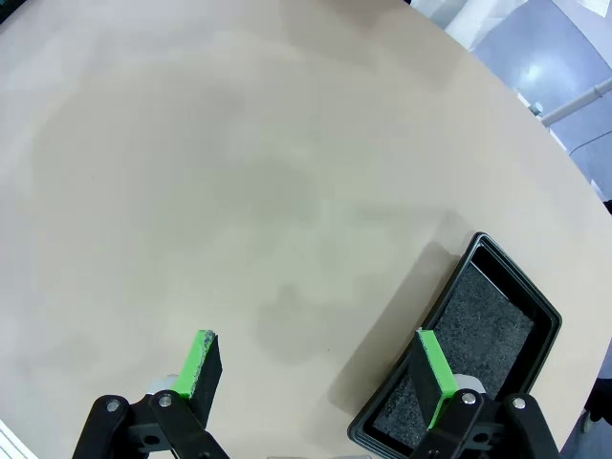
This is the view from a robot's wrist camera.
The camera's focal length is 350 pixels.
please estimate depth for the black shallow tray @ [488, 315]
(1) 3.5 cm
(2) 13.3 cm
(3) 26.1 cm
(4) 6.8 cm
3
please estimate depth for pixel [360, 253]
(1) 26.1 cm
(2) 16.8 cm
1
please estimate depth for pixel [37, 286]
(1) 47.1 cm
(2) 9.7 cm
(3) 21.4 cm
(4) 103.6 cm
3
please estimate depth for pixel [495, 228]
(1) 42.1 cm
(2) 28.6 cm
2
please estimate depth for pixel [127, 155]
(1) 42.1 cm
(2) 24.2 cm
2
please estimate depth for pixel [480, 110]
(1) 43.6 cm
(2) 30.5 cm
2
